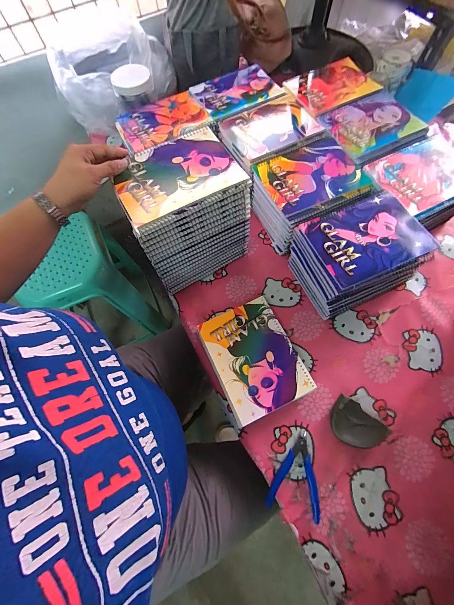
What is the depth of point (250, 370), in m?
0.478
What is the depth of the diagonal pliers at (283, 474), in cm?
43.0
